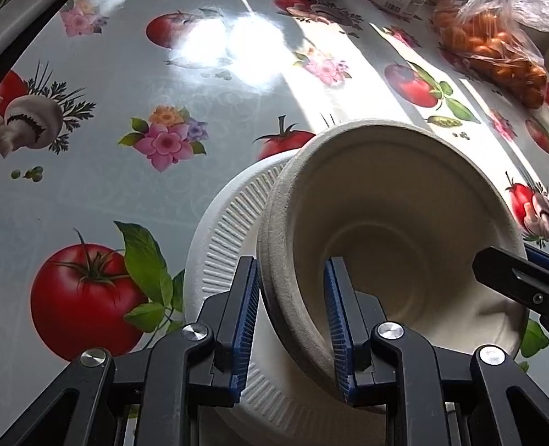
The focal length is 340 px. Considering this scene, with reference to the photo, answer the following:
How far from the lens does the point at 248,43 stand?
0.936 ft

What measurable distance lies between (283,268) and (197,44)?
248 mm

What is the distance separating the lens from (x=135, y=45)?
250 mm

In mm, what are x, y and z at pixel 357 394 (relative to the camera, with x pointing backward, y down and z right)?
(-71, 41, 19)

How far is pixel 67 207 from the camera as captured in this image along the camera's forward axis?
0.175 metres

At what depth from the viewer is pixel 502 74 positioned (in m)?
0.384

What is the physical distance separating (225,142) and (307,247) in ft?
0.350

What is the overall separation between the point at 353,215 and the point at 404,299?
0.180ft

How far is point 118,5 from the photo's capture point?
0.271 meters

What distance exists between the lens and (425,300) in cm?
16.9

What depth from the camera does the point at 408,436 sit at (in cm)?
5.1

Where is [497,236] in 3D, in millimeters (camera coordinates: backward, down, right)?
(-146, 10, 114)

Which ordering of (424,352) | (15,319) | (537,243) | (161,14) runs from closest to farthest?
(424,352), (15,319), (537,243), (161,14)

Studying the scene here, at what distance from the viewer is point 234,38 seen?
0.284 metres

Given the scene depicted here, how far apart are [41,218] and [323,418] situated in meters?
0.186

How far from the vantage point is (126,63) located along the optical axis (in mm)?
237

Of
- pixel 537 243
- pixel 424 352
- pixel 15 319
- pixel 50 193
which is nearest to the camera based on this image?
pixel 424 352

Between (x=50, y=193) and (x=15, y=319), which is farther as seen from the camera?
(x=50, y=193)

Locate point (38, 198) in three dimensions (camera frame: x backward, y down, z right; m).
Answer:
(-0.172, -0.011, -0.146)

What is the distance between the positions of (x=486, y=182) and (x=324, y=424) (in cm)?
14.3

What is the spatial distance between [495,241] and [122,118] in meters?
0.245

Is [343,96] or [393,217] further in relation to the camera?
[343,96]

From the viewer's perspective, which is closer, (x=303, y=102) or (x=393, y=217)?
(x=393, y=217)
